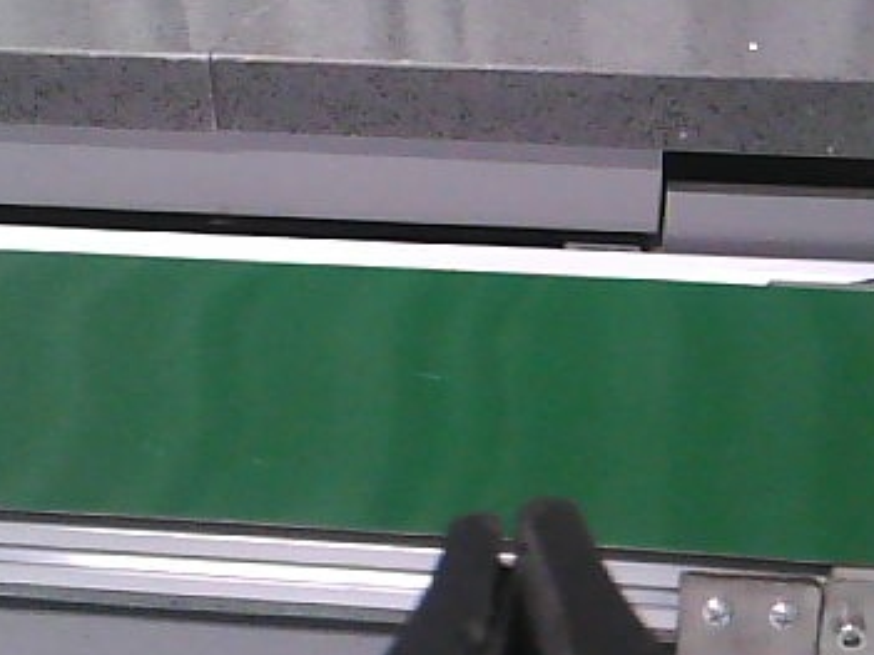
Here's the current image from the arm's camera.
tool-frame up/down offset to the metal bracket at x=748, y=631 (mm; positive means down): +119
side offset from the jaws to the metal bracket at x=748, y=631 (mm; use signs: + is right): +57
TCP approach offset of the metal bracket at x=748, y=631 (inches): 6.1
